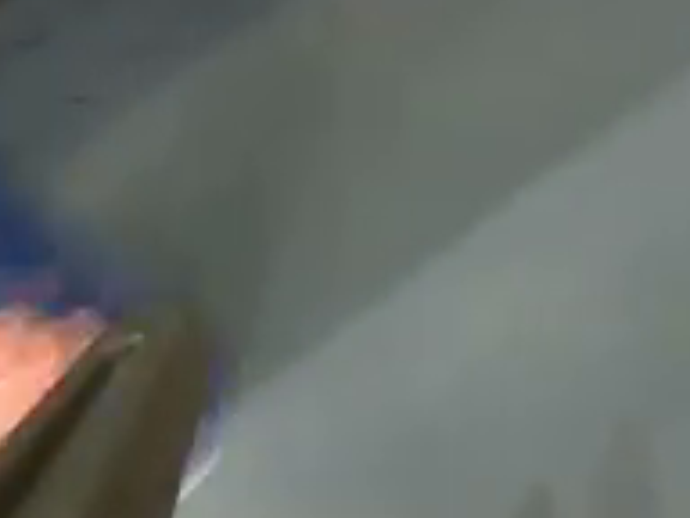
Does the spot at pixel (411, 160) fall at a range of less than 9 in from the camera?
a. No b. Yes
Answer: a
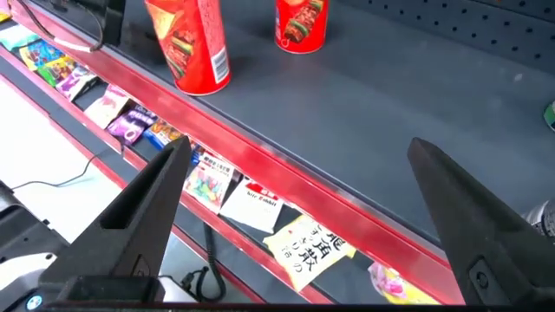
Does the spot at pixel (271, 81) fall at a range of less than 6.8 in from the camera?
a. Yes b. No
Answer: b
